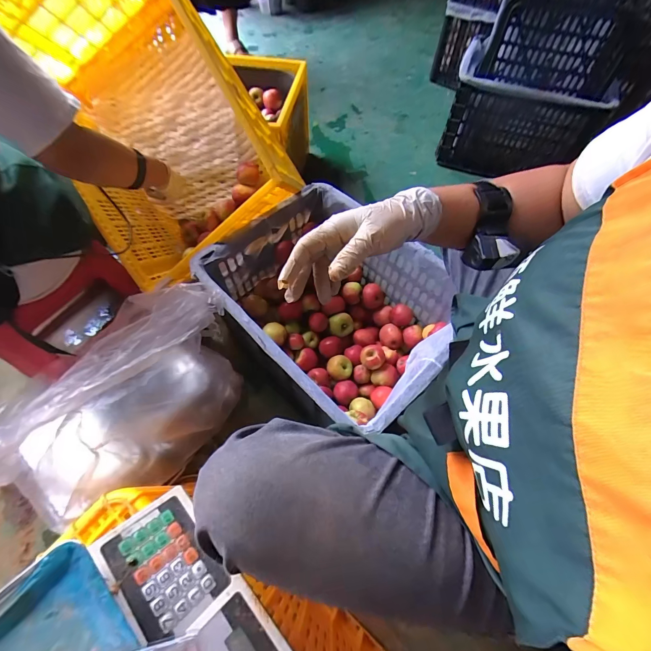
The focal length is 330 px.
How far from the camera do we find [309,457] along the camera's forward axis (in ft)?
0.989

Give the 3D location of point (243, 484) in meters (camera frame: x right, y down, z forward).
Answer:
(-0.068, 0.132, 0.272)

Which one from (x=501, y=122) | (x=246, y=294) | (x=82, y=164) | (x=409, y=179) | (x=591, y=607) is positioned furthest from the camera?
(x=409, y=179)

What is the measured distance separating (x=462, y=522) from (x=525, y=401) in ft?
0.604

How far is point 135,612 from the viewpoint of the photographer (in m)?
0.332

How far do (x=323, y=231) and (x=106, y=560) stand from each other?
0.419m

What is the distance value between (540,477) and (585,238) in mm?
158

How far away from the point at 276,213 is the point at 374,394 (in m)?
0.457

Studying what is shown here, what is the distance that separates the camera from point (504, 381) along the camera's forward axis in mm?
219

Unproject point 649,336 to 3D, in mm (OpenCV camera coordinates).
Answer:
(159, 5, 160)

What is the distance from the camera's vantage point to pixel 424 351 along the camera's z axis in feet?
1.922

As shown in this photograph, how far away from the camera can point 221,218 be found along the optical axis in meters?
0.923

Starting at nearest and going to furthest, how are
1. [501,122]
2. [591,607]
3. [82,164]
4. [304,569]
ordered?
[591,607], [304,569], [82,164], [501,122]

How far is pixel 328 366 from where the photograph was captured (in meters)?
0.759

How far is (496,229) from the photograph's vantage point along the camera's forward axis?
35.4cm

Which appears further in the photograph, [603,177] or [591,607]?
[603,177]

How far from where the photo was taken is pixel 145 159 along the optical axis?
648 mm

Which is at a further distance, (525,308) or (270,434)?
(270,434)

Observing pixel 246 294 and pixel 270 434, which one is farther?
pixel 246 294

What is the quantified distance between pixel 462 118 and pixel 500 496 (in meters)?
1.370

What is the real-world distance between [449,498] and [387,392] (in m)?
0.394

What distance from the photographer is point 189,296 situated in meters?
0.556

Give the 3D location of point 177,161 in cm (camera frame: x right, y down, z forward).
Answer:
(-42.2, -46.7, 93.2)
